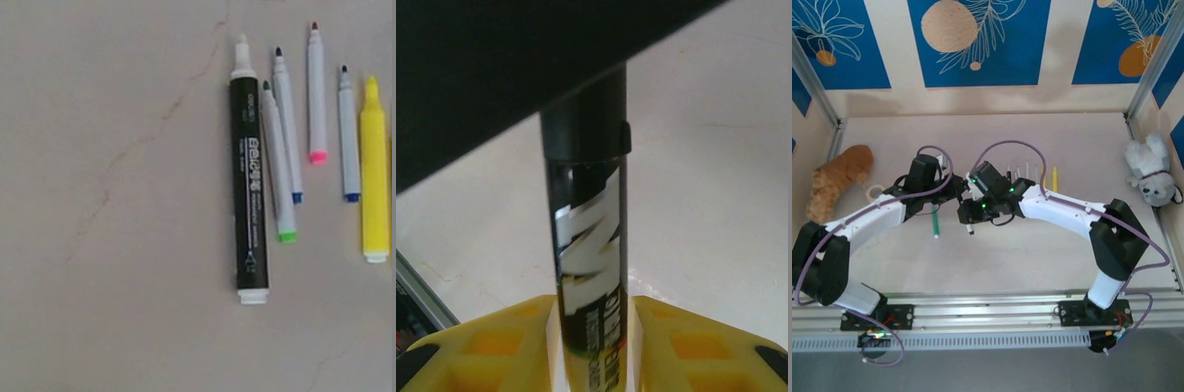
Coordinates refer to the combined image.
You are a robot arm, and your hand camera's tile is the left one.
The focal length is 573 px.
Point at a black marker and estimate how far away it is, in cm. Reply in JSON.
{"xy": [250, 191], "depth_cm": 27.9}
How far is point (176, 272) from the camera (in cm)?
25.9
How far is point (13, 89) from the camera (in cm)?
21.5
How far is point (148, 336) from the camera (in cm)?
24.5
